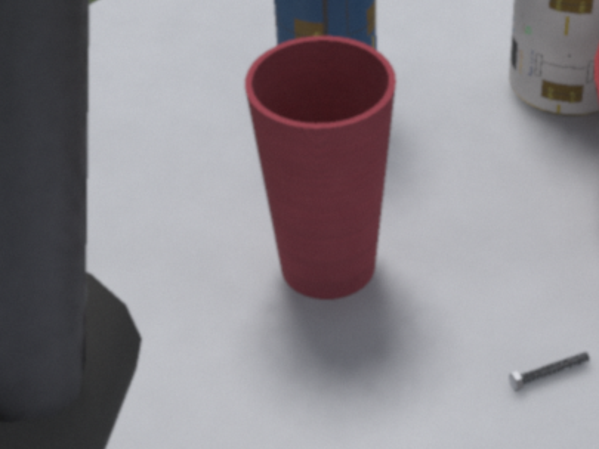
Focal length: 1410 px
Roughly how much farther back than pixel <56, 238> is pixel <395, 188> (meters)?
=> 0.349 meters.
Given the cup at <323, 161> and pixel <21, 204>, return the one closer to the camera.
=> Pixel <21, 204>.
what is the distance from camera to pixel <144, 3> minus the distance to pixel <337, 83>
Answer in meters.
=> 0.213 meters.
Estimate the distance that separates pixel <68, 142> and the cup at <323, 161>. Answer in meters.
=> 0.251 meters.
Which is the more faraway one, pixel <68, 142> or pixel <179, 216>?
=> Pixel <179, 216>.
what's the real distance pixel <395, 188> to pixel <337, 83>
Answer in meters.
=> 0.099 meters.
Tell me the distance between pixel <21, 204> and pixel <179, 216>. Answer in meters.
=> 0.360 meters.
Pixel <144, 3> from pixel <56, 238>, distance (meters)?
=> 0.501 meters.
